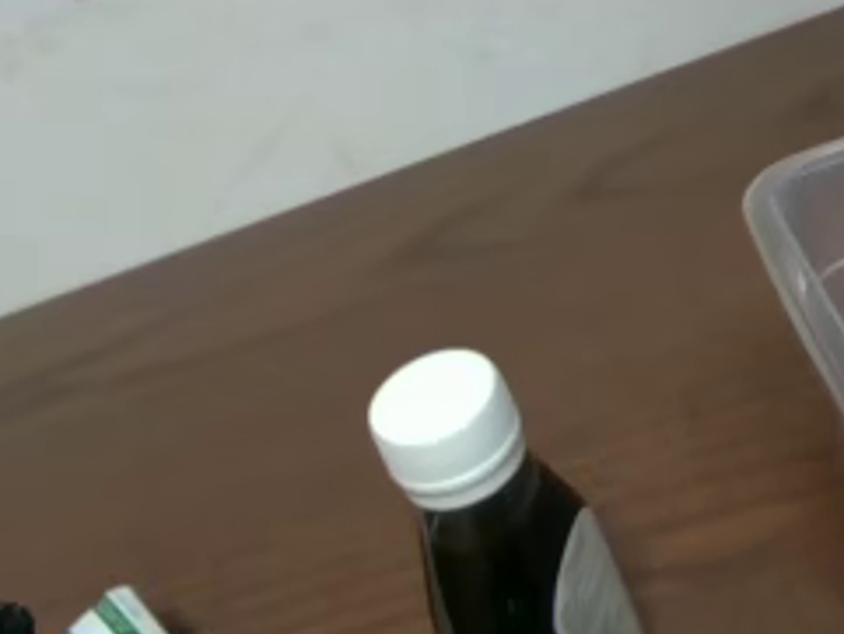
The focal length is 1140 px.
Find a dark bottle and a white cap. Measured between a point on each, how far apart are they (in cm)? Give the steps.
Dark bottle: at (530, 600), depth ≈ 25.1 cm
White cap: at (446, 411), depth ≈ 23.7 cm
Gap in the image plane ≈ 4.7 cm
Depth gap = 25.1 − 23.7 = 1.4 cm
Total distance = √(gap in the image plane² + depth gap²) = √(4.7² + 1.4²) = 4.9 cm
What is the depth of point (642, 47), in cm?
61.0
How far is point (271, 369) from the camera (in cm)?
49.4
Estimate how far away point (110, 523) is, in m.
0.44
